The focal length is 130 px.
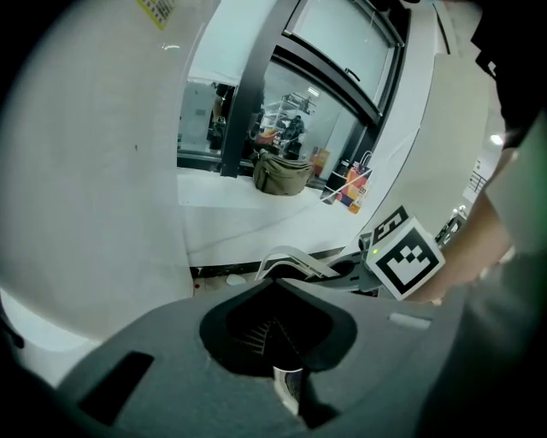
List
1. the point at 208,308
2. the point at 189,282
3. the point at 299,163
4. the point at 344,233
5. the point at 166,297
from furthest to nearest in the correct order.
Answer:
the point at 344,233 → the point at 299,163 → the point at 189,282 → the point at 166,297 → the point at 208,308

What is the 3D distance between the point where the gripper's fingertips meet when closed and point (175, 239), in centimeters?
26.5

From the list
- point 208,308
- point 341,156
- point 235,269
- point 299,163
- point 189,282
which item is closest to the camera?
point 208,308

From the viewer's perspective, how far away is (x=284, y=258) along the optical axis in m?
0.652

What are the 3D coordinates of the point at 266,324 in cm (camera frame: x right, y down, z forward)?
(-0.6, 8.6, 8.5)

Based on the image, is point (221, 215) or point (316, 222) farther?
point (316, 222)

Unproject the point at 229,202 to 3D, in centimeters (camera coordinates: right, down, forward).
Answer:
(-13.9, -4.5, 39.3)

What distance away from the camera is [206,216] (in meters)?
0.357

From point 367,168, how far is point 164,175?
925mm

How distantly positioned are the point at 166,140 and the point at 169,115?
0.129ft

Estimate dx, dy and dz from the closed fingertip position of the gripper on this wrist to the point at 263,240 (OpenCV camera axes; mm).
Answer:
(-49, 45, 406)

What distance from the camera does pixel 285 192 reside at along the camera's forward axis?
55.5 cm

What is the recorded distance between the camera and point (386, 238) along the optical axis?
0.346 ft

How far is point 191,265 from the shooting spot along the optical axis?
448 millimetres

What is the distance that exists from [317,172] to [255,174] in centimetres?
74.3

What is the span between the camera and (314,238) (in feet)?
2.160

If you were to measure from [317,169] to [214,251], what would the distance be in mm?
1007

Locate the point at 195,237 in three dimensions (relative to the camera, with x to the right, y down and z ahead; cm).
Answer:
(-25.7, 6.9, 38.3)

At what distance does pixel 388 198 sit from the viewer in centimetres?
70.7

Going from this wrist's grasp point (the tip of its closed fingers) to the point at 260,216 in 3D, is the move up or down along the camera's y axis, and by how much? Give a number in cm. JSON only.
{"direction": "up", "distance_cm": 5.2}

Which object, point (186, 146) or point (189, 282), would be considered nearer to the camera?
point (189, 282)

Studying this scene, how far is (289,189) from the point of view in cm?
54.7

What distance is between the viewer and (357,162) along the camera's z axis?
0.702 metres

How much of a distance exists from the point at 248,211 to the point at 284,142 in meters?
0.655

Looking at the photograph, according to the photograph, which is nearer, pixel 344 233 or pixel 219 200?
pixel 219 200

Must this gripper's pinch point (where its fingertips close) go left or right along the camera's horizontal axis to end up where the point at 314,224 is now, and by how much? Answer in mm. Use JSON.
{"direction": "right", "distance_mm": 181}

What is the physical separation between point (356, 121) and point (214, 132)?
3.540ft
